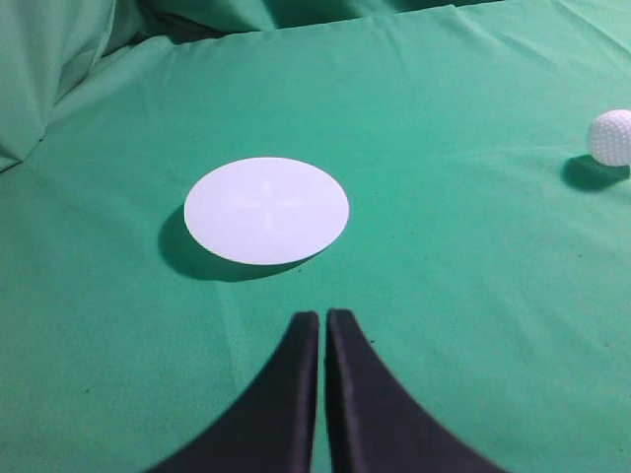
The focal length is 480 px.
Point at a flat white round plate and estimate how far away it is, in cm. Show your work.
Pixel: (266, 210)
Edge pixels: (184, 211), (349, 211)
Apparent size = 349 − 184 = 165 px
True size ≈ 9.7 cm
Distance from the camera = focal length × true size ÷ apparent size = 480 × 9.7 ÷ 165 = 28.2 cm
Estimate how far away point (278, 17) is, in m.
0.51
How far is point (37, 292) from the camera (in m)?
0.26
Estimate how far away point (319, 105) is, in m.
0.39
